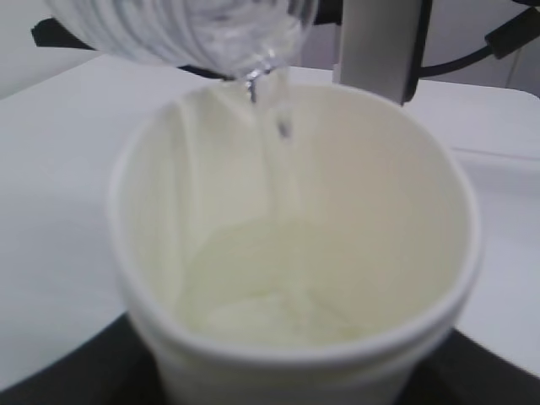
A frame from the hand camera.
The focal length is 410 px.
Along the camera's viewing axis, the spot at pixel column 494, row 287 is 9.3 inches out.
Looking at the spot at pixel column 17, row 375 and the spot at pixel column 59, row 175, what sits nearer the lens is the spot at pixel column 17, row 375.
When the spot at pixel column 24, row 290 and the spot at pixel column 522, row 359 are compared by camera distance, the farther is the spot at pixel column 24, row 290.
